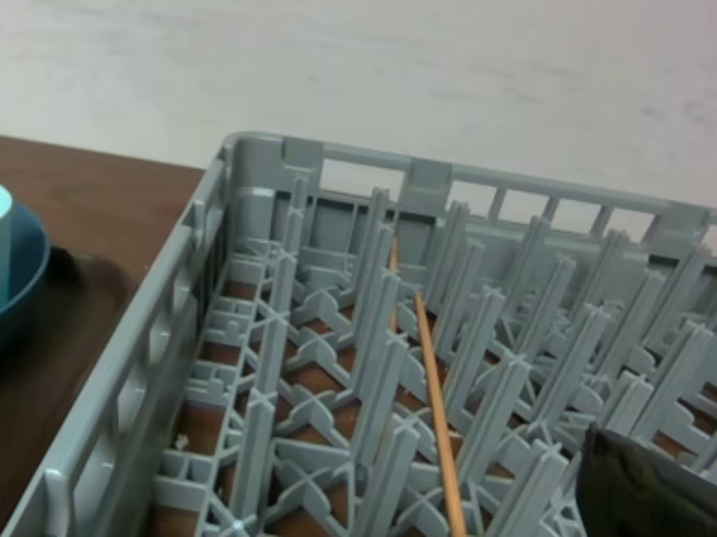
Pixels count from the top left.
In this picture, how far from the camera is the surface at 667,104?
57.5 centimetres

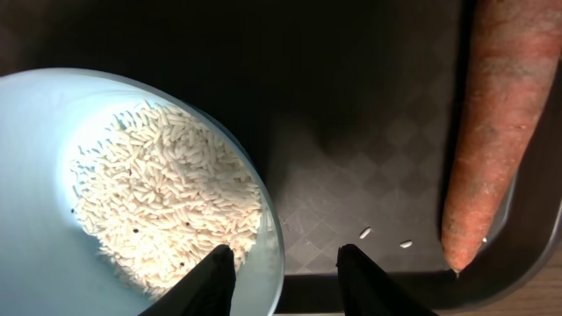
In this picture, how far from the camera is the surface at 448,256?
13.4 centimetres

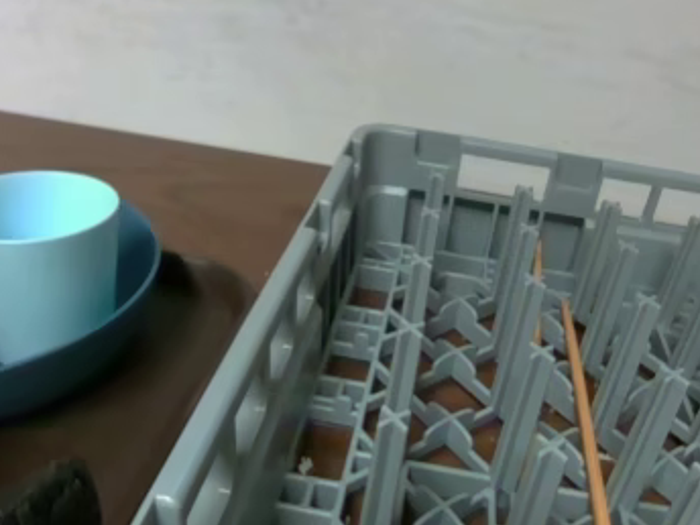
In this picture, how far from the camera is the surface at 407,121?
58.8 centimetres

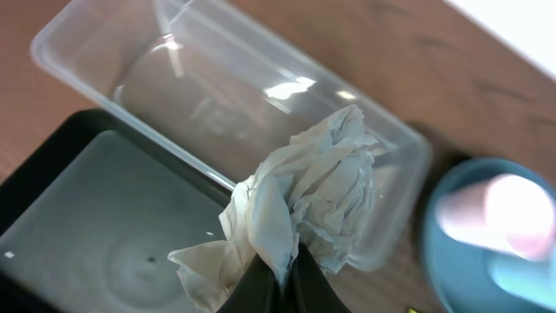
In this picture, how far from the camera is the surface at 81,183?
28.0 centimetres

